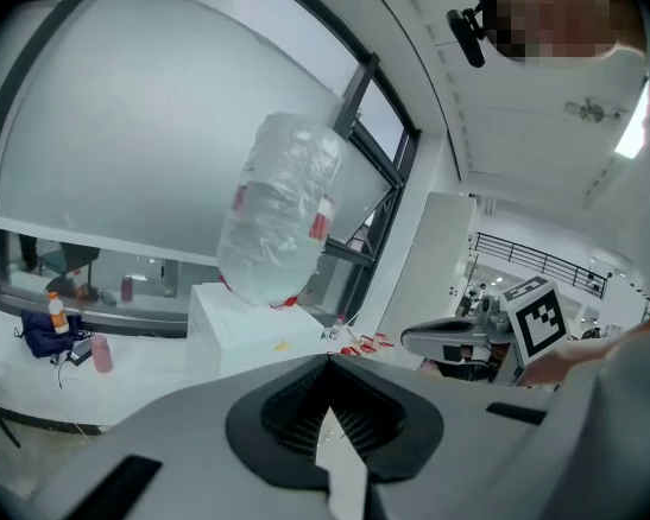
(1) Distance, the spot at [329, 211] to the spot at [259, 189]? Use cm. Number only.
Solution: 16.6
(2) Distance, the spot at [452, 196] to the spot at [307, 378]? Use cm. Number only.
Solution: 174.1
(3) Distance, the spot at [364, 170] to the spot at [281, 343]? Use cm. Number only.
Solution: 140.5
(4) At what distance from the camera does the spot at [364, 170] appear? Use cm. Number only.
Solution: 135.1
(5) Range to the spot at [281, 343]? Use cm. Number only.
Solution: 37.2
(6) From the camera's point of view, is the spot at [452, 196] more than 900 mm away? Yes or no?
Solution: yes
